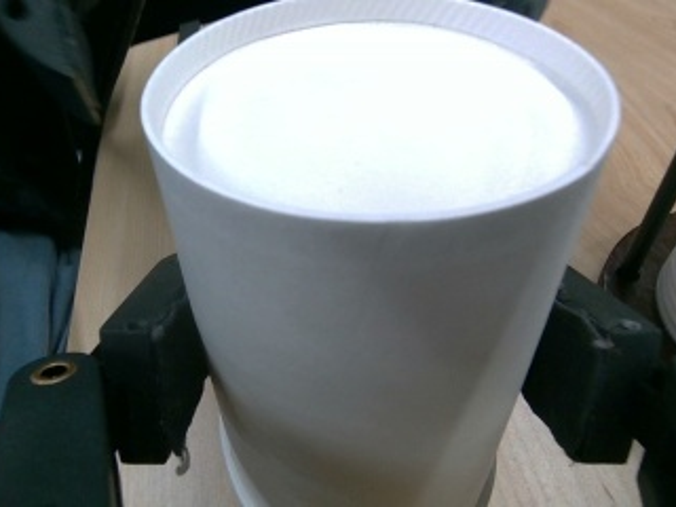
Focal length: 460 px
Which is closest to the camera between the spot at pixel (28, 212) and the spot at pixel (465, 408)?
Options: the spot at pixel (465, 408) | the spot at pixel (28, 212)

the spot at pixel (465, 408)

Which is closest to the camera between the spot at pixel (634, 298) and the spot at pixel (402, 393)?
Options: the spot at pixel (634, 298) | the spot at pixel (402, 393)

the spot at pixel (402, 393)

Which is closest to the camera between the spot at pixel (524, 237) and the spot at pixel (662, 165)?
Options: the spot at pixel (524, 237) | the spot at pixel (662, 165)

the spot at pixel (524, 237)

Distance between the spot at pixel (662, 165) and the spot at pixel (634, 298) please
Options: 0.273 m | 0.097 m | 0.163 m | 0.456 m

0.097 m

